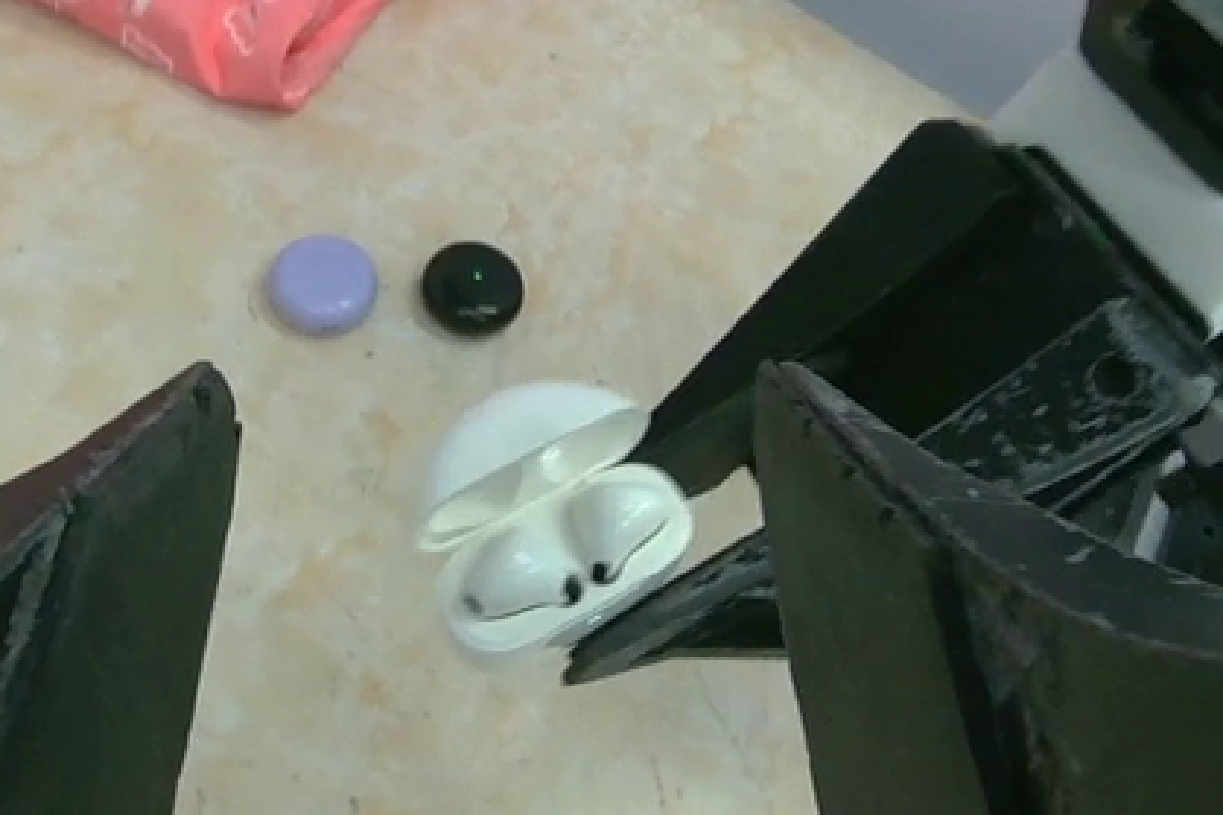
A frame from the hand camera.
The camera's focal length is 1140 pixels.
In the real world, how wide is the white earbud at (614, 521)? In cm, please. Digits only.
1.7

